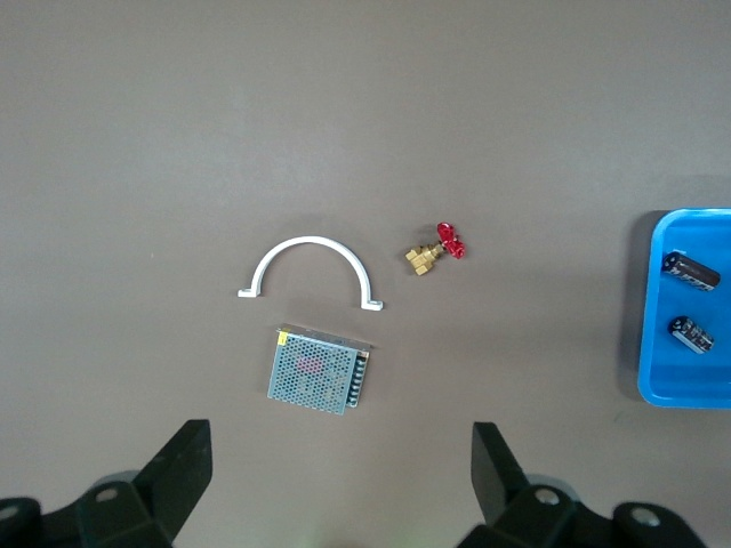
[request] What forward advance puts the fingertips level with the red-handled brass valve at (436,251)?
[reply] About 0.425m.
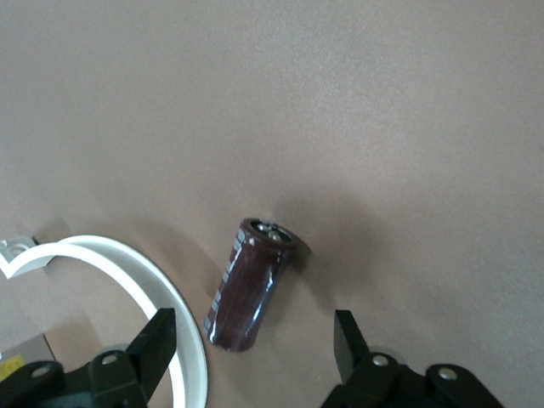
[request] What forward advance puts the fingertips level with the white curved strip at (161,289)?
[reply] About 0.029m.
